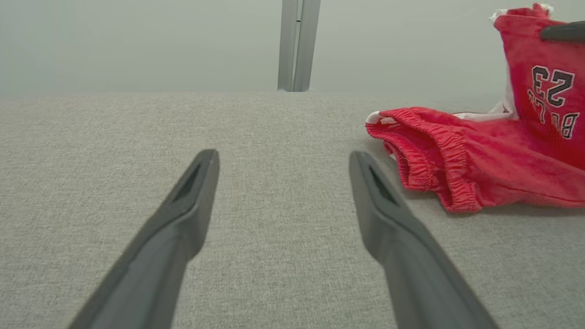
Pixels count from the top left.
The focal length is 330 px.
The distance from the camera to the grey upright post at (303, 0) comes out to 655 millimetres.
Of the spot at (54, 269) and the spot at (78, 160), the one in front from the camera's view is the spot at (54, 269).
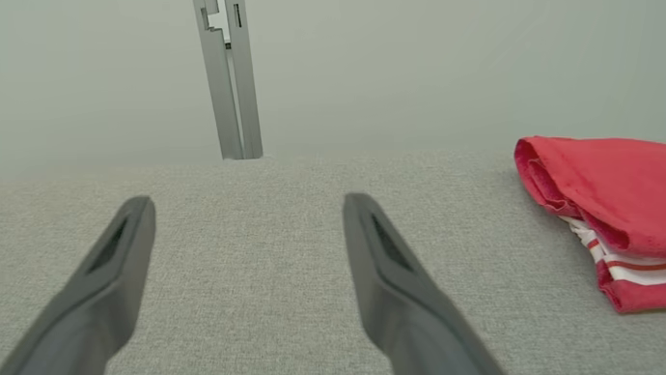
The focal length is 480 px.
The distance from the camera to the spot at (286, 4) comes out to 728 millimetres.
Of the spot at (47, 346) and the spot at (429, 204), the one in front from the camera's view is the spot at (47, 346).
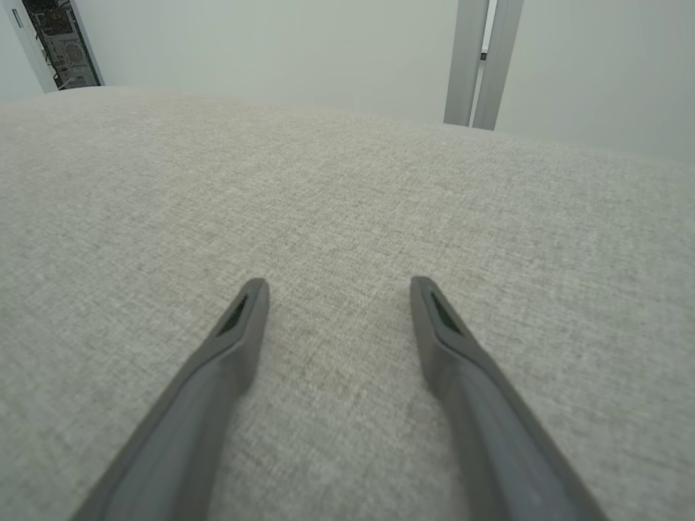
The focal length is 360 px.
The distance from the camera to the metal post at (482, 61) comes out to 495 millimetres.
